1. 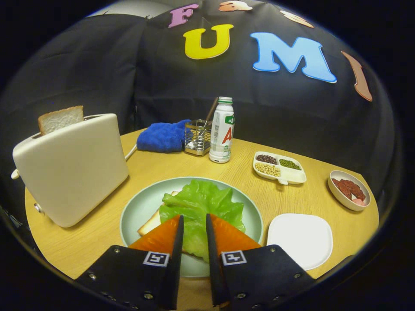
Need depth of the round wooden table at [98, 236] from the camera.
About 5.5 inches from the camera.

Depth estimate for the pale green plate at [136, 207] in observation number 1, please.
The camera is 7.6 inches from the pale green plate at [136, 207] in observation number 1.

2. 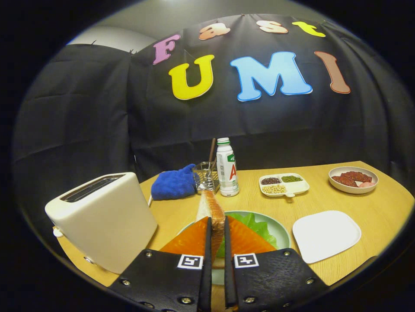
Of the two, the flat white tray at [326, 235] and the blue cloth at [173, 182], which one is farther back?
The blue cloth is more distant.

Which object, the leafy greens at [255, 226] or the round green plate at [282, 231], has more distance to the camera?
The leafy greens.

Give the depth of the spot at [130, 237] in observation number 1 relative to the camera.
Roughly 5.5 inches.

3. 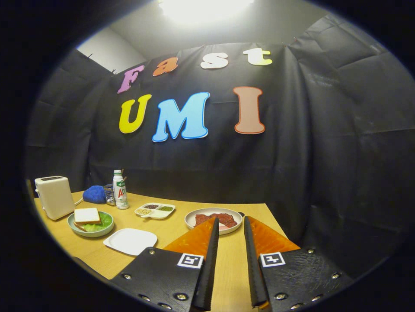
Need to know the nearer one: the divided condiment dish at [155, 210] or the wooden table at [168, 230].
That would be the wooden table.

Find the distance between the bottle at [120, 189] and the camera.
21.6 inches, roughly.

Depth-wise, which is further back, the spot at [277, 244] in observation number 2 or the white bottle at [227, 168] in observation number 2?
The white bottle at [227, 168] in observation number 2 is the more distant one.

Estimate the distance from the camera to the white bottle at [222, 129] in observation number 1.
The camera is 14.4 inches from the white bottle at [222, 129] in observation number 1.

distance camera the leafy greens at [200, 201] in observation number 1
It's roughly 7.8 inches from the lens.

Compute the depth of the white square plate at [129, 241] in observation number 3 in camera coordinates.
Looks like 11.2 inches.

